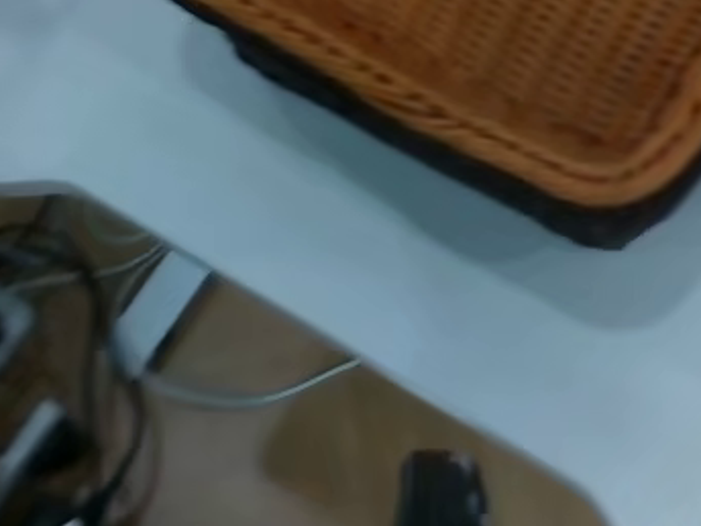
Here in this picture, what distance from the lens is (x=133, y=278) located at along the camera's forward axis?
157.2 cm

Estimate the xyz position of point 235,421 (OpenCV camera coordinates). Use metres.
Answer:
(-0.137, 0.188, 1.487)

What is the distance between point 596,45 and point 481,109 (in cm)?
5.8

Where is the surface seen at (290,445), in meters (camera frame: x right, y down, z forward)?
(-0.071, 0.213, 1.463)

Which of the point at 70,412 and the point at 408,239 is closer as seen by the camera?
the point at 408,239

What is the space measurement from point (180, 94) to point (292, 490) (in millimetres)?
867

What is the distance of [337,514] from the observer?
4.667ft

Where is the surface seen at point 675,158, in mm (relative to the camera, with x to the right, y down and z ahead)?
(115, -37, 441)

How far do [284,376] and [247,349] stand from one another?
0.059 meters

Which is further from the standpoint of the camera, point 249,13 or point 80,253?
point 80,253

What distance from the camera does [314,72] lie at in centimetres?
52.9

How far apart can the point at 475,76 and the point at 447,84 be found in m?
0.014

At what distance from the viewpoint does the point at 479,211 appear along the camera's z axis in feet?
1.944

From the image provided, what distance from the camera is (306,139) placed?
0.627 m

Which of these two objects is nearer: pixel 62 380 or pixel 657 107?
pixel 657 107

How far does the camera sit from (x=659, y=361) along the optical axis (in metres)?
0.550

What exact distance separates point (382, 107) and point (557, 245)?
12.9cm

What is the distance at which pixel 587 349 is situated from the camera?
558 millimetres

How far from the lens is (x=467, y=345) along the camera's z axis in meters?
0.571

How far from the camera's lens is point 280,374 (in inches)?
58.61

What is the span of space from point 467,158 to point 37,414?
1099 millimetres
